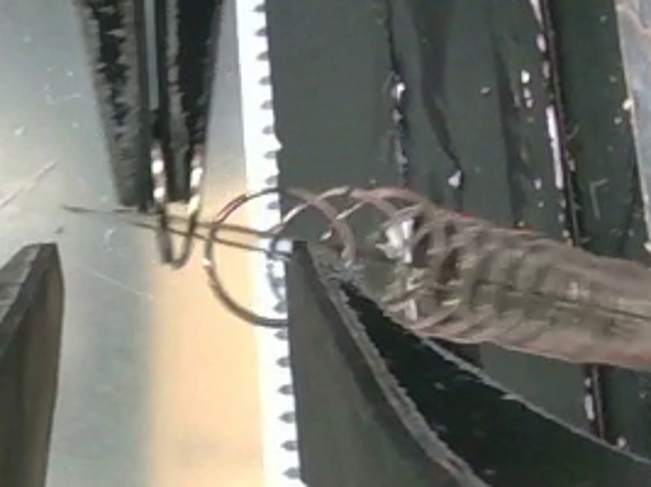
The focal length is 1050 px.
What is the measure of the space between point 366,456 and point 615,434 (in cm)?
33.5

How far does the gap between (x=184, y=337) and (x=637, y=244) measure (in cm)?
18.6

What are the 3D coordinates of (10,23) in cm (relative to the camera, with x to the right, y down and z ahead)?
(-15.7, -11.0, 50.2)

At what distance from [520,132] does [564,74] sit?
29 millimetres

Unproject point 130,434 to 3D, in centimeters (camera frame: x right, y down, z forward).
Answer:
(-8.5, 8.2, 45.7)

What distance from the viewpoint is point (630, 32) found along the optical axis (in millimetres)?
406

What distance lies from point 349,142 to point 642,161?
0.365 ft

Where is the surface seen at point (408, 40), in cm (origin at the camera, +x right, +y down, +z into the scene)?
(3.3, -8.4, 43.2)

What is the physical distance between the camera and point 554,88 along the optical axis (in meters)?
0.415

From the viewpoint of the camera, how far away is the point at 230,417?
44.3 cm

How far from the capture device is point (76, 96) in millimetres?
484

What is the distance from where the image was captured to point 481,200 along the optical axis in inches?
16.41

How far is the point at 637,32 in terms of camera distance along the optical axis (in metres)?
0.406

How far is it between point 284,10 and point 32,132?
0.451 ft

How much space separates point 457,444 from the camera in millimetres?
82

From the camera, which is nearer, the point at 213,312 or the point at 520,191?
the point at 520,191

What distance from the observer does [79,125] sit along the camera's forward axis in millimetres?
482

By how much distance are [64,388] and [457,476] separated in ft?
1.378

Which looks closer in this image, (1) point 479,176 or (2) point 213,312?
(1) point 479,176

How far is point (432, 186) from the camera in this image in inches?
16.65
